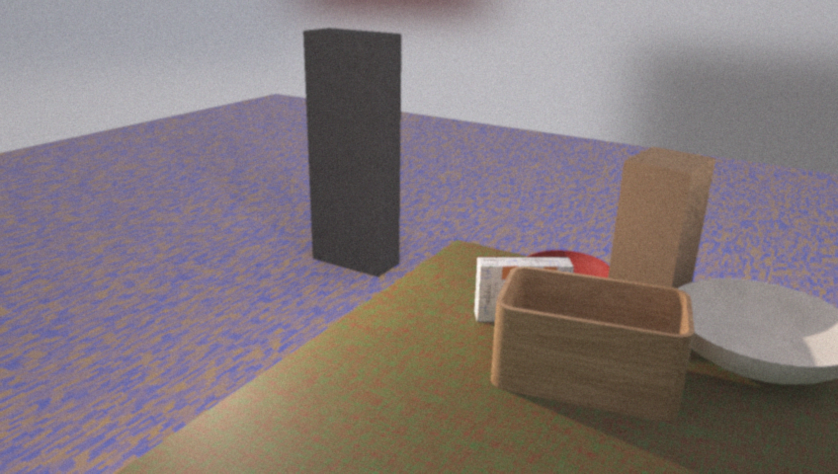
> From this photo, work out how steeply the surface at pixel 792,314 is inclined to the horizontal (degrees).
46°
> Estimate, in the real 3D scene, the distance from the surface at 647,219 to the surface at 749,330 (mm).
203 mm
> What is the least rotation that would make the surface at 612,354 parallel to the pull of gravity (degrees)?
0°
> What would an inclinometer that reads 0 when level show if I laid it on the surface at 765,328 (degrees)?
27°
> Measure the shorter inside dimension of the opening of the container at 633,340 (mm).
109 mm
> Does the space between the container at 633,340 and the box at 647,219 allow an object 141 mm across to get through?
No
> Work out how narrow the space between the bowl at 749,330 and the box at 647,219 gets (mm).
7 mm
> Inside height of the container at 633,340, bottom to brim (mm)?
99 mm
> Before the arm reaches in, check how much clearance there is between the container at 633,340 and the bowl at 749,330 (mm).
6 mm
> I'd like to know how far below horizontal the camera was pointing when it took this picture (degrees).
22°
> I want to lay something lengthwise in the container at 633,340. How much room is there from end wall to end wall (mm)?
199 mm
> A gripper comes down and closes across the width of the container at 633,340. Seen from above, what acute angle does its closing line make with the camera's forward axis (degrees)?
18°
